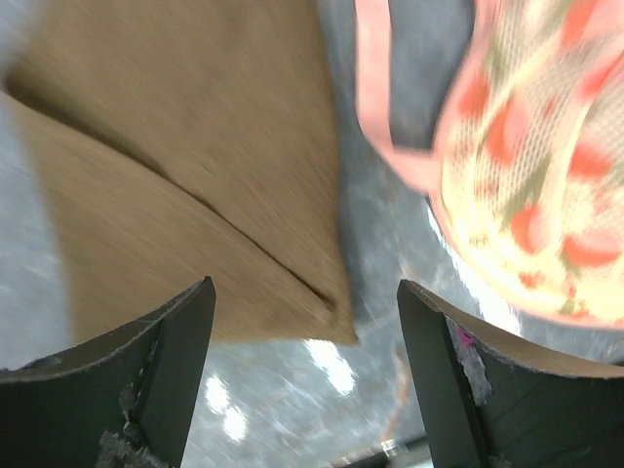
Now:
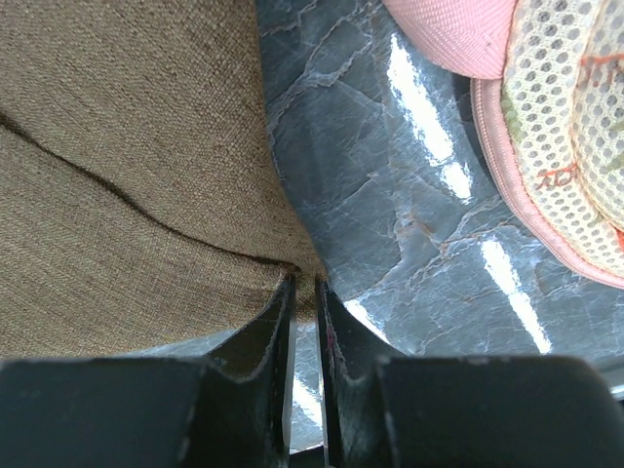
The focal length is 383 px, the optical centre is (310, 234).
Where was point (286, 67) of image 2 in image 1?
[343, 186]
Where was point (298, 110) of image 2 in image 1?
[348, 206]
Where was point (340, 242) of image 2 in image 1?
[368, 281]
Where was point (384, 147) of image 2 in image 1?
[392, 227]
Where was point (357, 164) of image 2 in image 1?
[377, 235]
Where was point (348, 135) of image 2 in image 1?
[373, 219]
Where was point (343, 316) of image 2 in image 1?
on the gripper
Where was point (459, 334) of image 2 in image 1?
hidden
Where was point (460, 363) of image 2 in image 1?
on the gripper
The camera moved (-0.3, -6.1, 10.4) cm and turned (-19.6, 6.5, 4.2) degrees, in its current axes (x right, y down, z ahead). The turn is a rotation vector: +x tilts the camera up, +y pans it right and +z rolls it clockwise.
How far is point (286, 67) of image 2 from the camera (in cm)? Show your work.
Match in image 1: (343, 186)
Lens distortion: small
Without the rotation = (343, 186) rotated by (19.6, -6.5, -4.2) degrees = (291, 40)
Shift in y = 40 - 67 = -27 px
Pixels from centre = 40 - 234 = -194 px
Depth = (focal length * move down - pixels from centre * move ahead) / shift = (383 * (-6.1) - (-194) * 10.4) / (-27) = (-2336.3 - (-2017.6)) / (-27) = -318.7 / (-27) = 11.8 cm
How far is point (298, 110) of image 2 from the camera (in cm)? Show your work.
Match in image 1: (348, 206)
Lens distortion: small
Without the rotation = (348, 206) rotated by (19.6, -6.5, -4.2) degrees = (298, 64)
Shift in y = 64 - 110 = -46 px
Pixels from centre = 64 - 234 = -170 px
Depth = (focal length * move down - pixels from centre * move ahead) / shift = (383 * (-6.1) - (-170) * 10.4) / (-46) = (-2336.3 - (-1768)) / (-46) = -568.3 / (-46) = 12.4 cm
